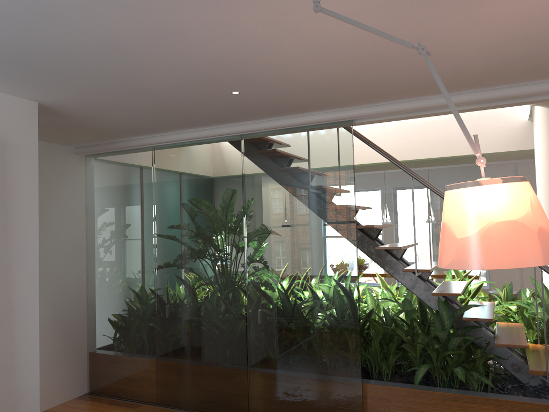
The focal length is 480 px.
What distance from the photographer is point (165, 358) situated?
13.5 ft

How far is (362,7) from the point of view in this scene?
1827 mm

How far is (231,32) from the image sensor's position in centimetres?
202

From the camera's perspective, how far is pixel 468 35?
6.96 feet

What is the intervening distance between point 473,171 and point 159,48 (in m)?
4.26

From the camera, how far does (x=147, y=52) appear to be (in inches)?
87.1

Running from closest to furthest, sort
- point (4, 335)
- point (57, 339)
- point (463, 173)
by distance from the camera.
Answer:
point (4, 335) → point (57, 339) → point (463, 173)

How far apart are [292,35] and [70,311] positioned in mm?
3511

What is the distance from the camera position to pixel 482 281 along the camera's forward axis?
4.87 meters

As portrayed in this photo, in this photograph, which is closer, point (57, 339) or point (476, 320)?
point (476, 320)

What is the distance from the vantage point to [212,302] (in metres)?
3.92

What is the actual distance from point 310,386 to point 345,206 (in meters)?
1.36

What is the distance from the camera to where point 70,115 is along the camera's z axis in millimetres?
3329

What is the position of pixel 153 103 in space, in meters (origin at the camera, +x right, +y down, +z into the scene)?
(-0.79, -0.67, 3.10)

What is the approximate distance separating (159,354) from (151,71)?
2619 millimetres

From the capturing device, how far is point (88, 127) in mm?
3746

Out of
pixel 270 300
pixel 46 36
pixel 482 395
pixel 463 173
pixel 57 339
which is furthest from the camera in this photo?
pixel 463 173

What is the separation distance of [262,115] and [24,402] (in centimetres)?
240

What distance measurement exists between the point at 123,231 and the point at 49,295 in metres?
0.84

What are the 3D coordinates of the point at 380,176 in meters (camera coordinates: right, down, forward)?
(1.30, -0.37, 5.83)

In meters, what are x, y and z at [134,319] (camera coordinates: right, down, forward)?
(-1.27, 1.03, 4.31)

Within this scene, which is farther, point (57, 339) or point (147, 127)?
point (57, 339)

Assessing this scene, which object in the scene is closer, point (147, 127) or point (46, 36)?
point (46, 36)
